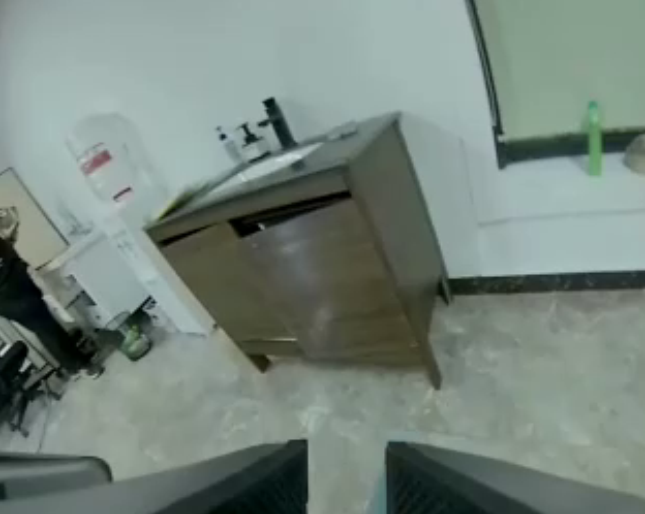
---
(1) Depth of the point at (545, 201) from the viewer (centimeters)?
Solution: About 88.0 centimetres
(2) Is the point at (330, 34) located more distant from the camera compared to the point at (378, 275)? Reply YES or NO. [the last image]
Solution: YES
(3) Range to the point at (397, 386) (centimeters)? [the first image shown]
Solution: About 97.7 centimetres
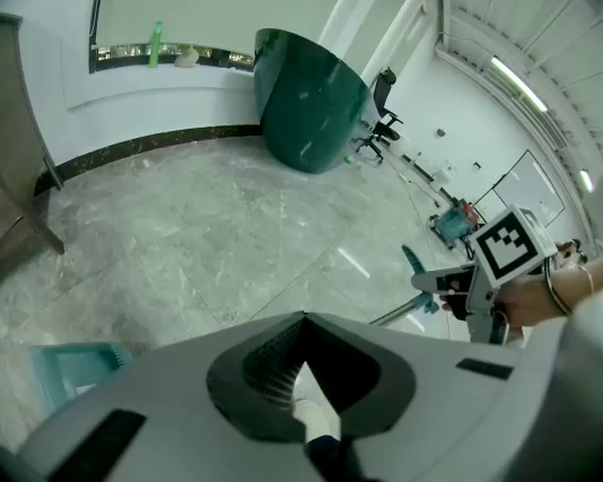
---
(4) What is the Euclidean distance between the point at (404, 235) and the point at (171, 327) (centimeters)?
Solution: About 141.7 centimetres
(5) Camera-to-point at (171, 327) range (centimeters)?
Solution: About 38.3 centimetres
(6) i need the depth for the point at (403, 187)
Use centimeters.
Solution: About 189.9 centimetres
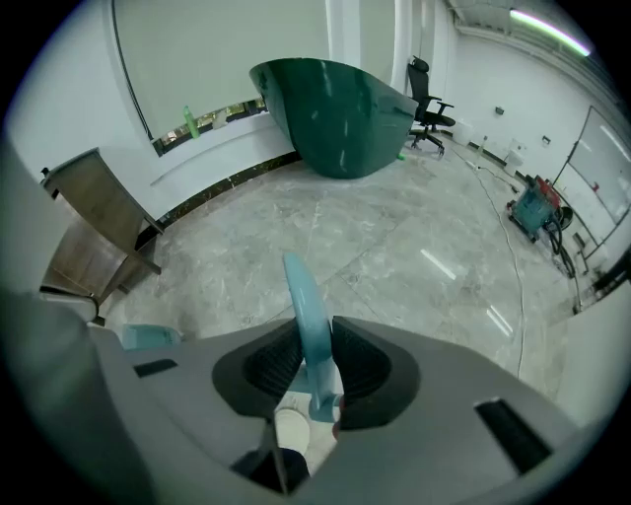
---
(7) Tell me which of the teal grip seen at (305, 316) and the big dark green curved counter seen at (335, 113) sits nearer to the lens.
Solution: The teal grip
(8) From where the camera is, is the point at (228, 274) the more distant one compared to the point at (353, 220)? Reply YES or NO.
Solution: NO
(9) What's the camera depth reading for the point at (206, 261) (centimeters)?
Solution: About 63.1 centimetres
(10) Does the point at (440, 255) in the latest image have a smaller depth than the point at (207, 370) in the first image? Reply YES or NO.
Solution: YES
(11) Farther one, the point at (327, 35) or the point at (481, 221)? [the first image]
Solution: The point at (481, 221)
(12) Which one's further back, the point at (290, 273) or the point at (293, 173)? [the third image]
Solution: The point at (293, 173)
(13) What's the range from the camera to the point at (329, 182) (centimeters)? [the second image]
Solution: About 117.0 centimetres
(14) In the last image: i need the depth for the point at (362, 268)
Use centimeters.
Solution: About 56.4 centimetres
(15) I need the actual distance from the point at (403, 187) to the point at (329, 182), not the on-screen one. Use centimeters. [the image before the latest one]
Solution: About 133.5 centimetres
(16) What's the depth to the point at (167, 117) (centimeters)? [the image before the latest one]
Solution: About 63.2 centimetres
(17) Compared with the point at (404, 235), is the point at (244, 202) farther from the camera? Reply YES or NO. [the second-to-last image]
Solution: NO
